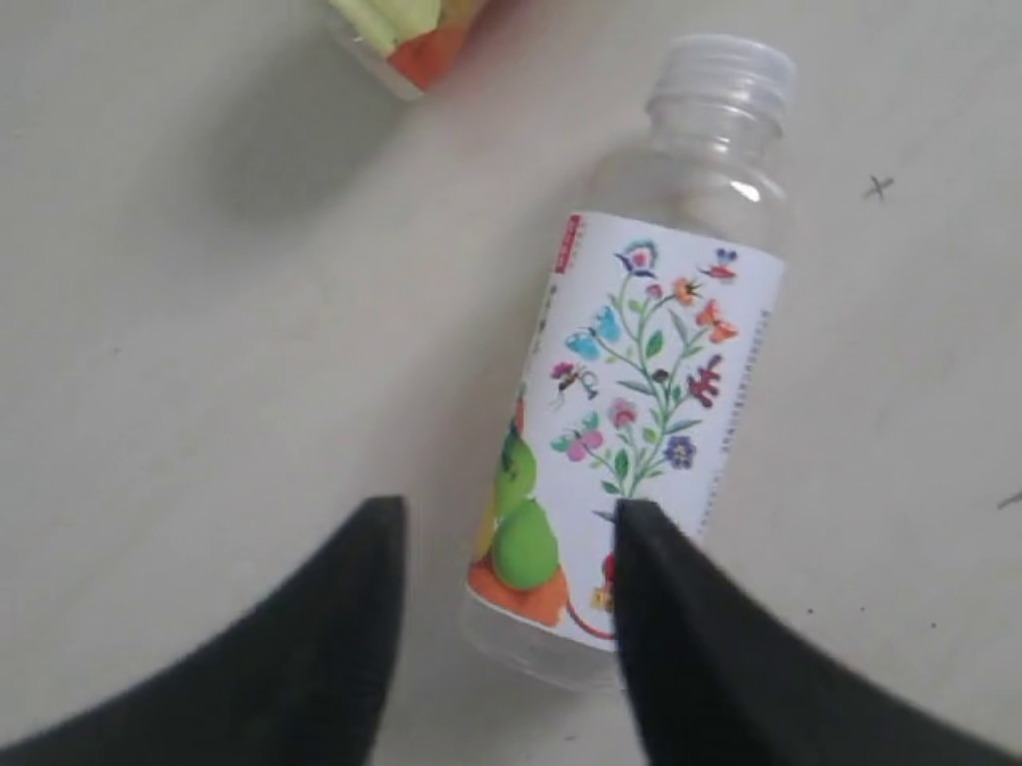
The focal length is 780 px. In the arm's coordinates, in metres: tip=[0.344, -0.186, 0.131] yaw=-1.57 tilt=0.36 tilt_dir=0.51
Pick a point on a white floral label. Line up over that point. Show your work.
White floral label: at (655, 318)
Spot straight below the gripper: (574, 451)
Offset right in the image ≈ 0.020 m
Offset up in the image ≈ 0.036 m
Image right, in the arm's axes = (cos(yaw), sin(yaw)) = (cos(-1.57), sin(-1.57)) = (0.001, -1.000)
Image up, in the arm's axes = (-sin(yaw), cos(yaw)) = (1.000, 0.001)
Move = offset right * image right + offset up * image up = 0.020 * (0.001, -1.000) + 0.036 * (1.000, 0.001) = (0.036, -0.020) m
Goal = tip + move = (0.344, -0.186) + (0.036, -0.020) = (0.380, -0.206) m
Length of the move = sqrt(0.036^2 + (-0.020)^2) = 0.041 m
Lined up to begin with (within 0.02 m)? 0.041 >= 0.02, so no
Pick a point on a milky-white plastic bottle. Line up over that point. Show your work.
Milky-white plastic bottle: at (676, 230)
Spot straight below the gripper: (574, 451)
Offset right in the image ≈ 0.025 m
Offset up in the image ≈ 0.058 m
Image right, in the arm's axes = (cos(yaw), sin(yaw)) = (cos(-1.57), sin(-1.57)) = (0.001, -1.000)
Image up, in the arm's axes = (-sin(yaw), cos(yaw)) = (1.000, 0.001)
Move = offset right * image right + offset up * image up = 0.025 * (0.001, -1.000) + 0.058 * (1.000, 0.001) = (0.058, -0.025) m
Goal = tip + move = (0.344, -0.186) + (0.058, -0.025) = (0.402, -0.211) m
Length of the move = sqrt(0.058^2 + (-0.025)^2) = 0.063 m
Lined up to begin with (within 0.02 m)? 0.063 >= 0.02, so no
